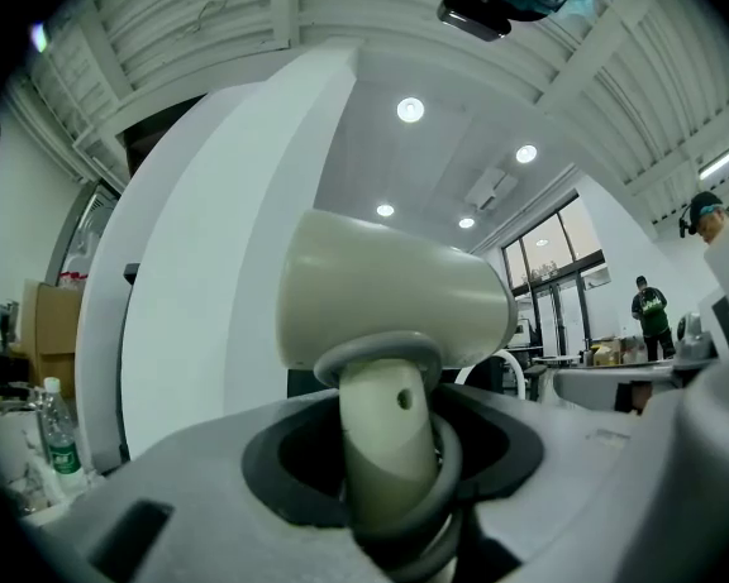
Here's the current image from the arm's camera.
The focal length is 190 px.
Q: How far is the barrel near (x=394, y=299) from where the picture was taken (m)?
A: 0.078 m.
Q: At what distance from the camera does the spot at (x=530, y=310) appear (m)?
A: 4.645 m.
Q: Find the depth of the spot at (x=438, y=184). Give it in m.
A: 4.923 m.
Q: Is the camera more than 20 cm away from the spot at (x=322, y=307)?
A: No.
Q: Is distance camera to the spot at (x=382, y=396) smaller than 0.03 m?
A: No.
